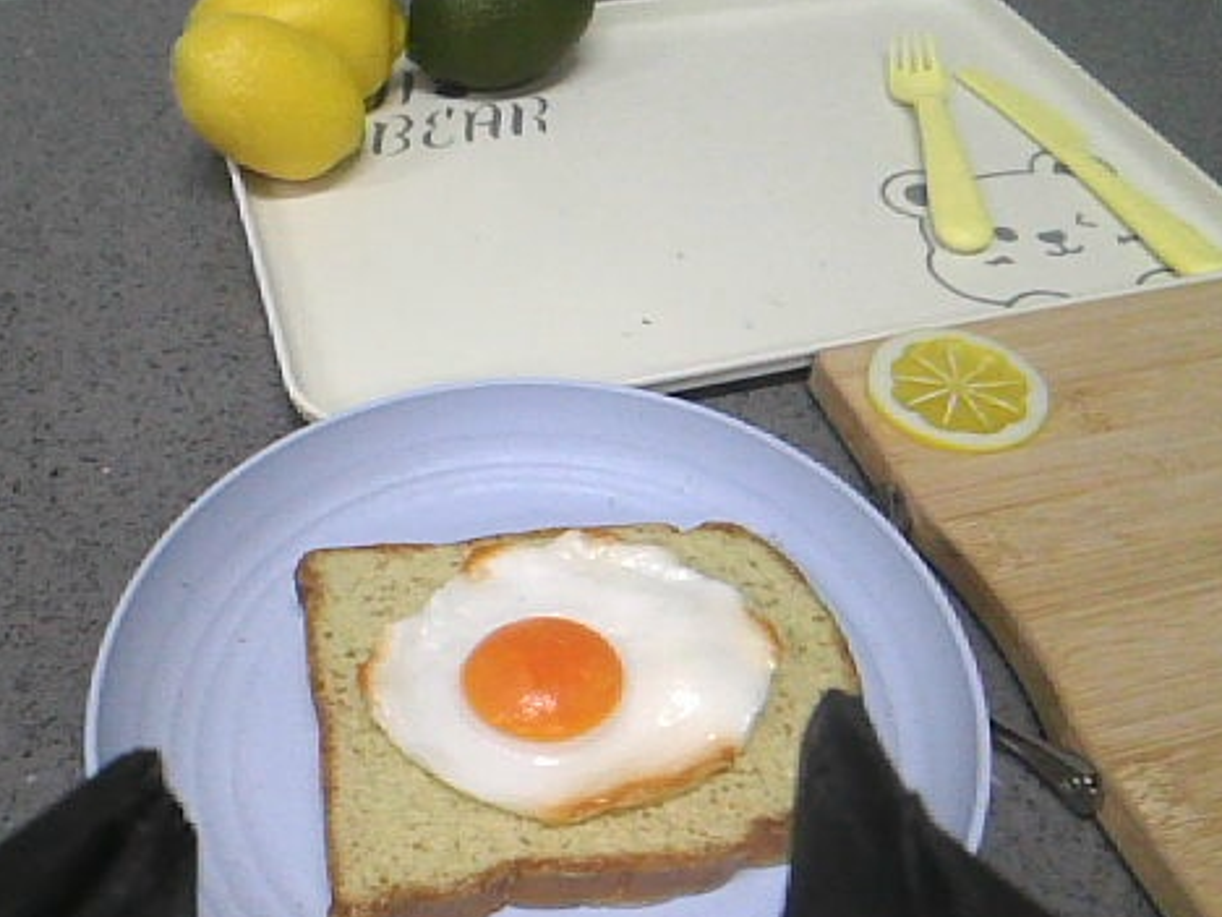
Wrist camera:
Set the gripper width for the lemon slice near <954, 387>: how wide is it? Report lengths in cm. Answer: 5.8
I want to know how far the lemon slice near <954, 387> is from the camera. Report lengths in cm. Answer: 41.7
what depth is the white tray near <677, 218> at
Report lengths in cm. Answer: 51.3
